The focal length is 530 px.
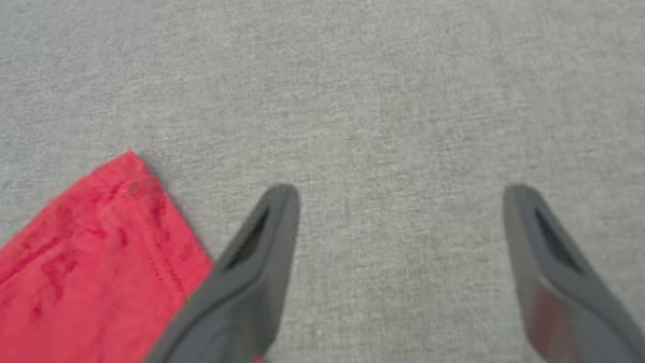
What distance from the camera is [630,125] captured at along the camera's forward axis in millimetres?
182

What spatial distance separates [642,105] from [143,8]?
0.843 ft

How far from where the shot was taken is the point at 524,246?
0.089m

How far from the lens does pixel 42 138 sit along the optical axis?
26.5 cm

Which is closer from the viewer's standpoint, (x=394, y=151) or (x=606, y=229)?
(x=606, y=229)

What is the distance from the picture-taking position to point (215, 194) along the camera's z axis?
21.8 centimetres

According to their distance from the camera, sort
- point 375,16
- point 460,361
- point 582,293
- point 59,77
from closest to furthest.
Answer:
point 582,293 → point 460,361 → point 375,16 → point 59,77

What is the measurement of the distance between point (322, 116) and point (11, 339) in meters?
0.143

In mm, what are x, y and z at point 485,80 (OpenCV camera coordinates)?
(66, -42, 210)

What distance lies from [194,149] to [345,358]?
112 mm

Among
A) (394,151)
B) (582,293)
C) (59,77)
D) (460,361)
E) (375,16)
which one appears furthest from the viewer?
(59,77)

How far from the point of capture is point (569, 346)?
7.3 cm

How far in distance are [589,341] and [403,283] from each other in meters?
0.109

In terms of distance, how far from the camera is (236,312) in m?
0.082

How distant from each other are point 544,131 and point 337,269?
92 mm

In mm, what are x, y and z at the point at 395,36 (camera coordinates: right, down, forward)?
(33, -66, 236)

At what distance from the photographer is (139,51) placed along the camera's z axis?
0.282 metres

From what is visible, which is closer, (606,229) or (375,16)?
(606,229)

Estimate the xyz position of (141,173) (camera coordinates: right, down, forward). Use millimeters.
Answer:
(-74, -3, 230)

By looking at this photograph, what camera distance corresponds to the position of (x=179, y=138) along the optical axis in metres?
0.239

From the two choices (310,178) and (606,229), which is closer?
(606,229)

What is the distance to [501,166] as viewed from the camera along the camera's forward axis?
0.616 feet

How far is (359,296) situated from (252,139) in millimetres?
84
